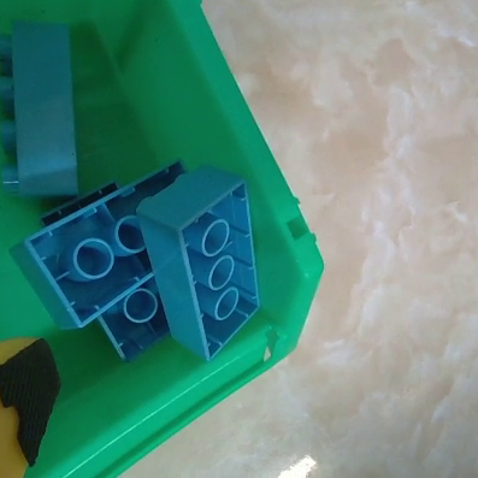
Would the test x > width / 2 evaluate to true for the blue lego @ column 34, row 86?
no
Moving the center of a region of interest from the blue block @ column 195, row 224 over to the blue lego @ column 34, row 86, is the horizontal move to the left or right?
left
